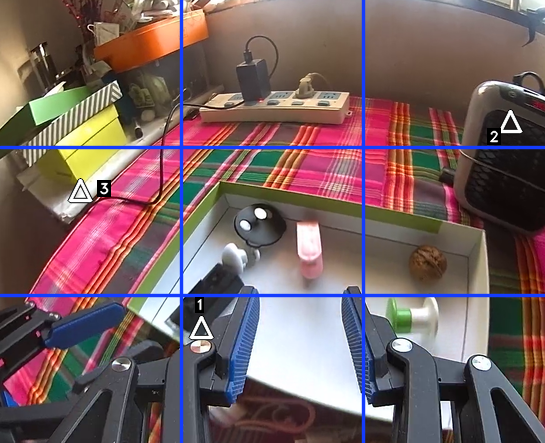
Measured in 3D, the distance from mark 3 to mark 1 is 38.9 cm.
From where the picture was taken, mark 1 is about 17.9 cm away.
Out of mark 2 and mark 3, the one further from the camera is mark 3.
